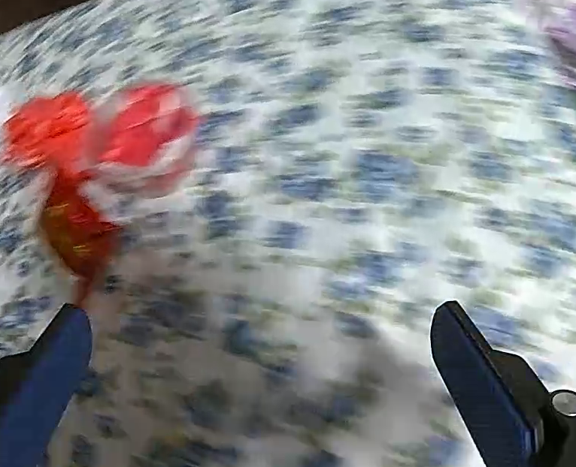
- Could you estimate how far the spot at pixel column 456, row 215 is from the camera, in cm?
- about 17.7 cm
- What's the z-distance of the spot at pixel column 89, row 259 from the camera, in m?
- about 0.182 m
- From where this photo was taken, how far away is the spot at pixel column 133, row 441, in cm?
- about 16.3 cm
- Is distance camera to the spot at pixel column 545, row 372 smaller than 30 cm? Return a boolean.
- true
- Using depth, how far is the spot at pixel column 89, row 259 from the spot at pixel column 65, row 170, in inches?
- about 1.9 in
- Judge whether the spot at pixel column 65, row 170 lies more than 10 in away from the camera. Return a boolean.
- false
